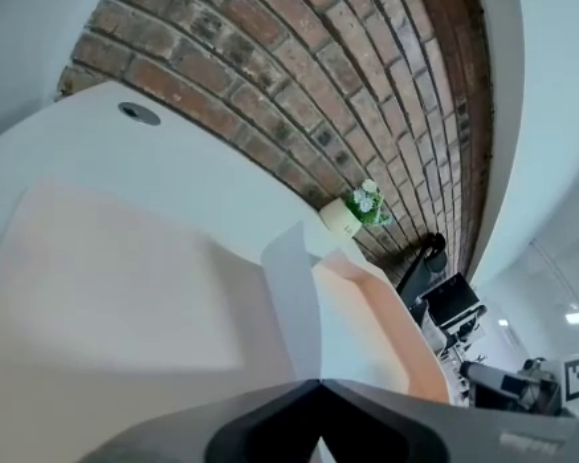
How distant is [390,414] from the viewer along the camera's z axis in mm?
48

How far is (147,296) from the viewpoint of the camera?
0.341 feet

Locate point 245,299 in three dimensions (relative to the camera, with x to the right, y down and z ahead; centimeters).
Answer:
(-3.7, 5.5, 15.8)

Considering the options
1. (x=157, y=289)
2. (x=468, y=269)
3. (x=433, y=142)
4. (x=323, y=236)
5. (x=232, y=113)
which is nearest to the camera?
(x=157, y=289)

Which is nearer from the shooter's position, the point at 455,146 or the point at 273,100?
the point at 273,100

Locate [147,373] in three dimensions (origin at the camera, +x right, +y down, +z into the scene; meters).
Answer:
(-0.071, 0.063, 0.072)

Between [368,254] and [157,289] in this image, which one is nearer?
[157,289]

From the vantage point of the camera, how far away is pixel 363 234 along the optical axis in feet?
2.504

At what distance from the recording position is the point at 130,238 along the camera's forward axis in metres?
0.124

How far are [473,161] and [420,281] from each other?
2.225 feet

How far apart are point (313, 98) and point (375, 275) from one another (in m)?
0.377

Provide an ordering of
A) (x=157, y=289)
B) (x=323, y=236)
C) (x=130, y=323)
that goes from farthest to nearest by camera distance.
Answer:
(x=323, y=236) → (x=157, y=289) → (x=130, y=323)

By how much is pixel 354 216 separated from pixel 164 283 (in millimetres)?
495

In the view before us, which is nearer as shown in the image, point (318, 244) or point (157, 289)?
point (157, 289)

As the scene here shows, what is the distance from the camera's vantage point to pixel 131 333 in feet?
0.268

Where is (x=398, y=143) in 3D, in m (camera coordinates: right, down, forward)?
(0.294, -0.260, 0.515)

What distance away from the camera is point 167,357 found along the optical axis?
0.085 meters

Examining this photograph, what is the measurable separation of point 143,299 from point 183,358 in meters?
0.042

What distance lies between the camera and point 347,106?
41.9cm

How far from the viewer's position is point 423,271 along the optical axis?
0.905 m

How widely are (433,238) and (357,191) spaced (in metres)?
0.733

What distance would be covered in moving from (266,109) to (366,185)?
0.274 m

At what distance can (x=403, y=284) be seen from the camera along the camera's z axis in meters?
0.819
